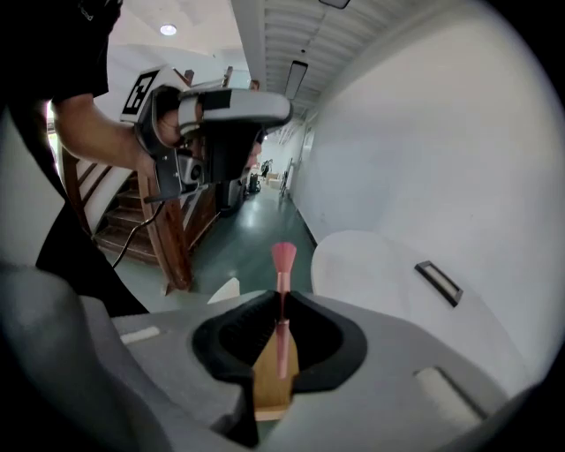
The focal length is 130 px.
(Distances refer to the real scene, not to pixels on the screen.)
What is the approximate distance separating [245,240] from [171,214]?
3.314 feet

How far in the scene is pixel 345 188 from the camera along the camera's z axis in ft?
4.16

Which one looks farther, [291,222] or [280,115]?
[291,222]

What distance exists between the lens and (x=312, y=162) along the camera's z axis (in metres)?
2.31

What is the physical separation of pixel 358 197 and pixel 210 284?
146.8 cm

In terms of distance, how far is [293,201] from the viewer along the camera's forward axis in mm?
3342

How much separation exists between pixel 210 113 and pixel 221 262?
4.342 feet

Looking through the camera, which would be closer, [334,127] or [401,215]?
[401,215]

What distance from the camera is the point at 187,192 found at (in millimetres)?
125

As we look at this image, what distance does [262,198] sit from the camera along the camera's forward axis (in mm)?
3131

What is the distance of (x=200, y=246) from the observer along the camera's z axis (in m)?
1.29

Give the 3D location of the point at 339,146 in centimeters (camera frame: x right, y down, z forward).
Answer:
(69.6, -97.3, 143.4)

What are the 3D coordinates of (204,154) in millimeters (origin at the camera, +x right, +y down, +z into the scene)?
(-90, -82, 130)

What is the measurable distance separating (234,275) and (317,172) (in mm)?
1891

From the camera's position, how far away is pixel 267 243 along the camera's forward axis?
5.443 ft

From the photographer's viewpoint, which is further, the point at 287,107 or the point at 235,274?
the point at 235,274

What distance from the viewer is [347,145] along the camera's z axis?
126.8 centimetres

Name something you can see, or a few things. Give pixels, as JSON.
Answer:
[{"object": "pink-bristled makeup brush", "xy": [283, 264]}]
